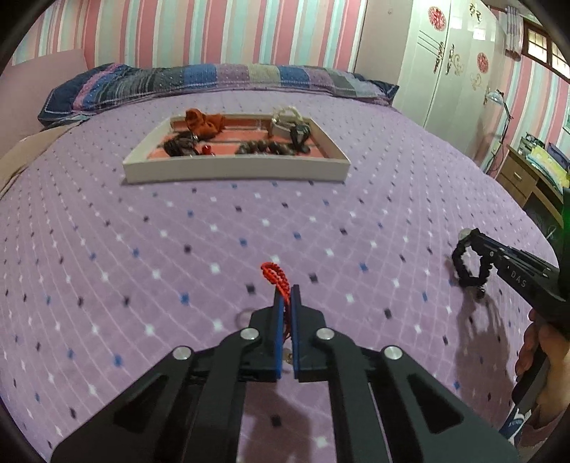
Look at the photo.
- Report the point-to-point distance between the point at (410, 176) and the point at (417, 68). In meters, please. Tell me briefly.
- Close to 1.367 metres.
- Check which of the point at (417, 68) and the point at (354, 70) is farther from the camera. Answer in a sentence.
- I think the point at (354, 70).
- Please tell me the depth of the point at (198, 277) as seen from the camera. In meters, please. Tell me briefly.
- Depth: 0.168 metres.
- delta depth the point at (410, 176) vs the point at (346, 181) in meters? Tell me briefly.
- Roughly 0.064 metres.
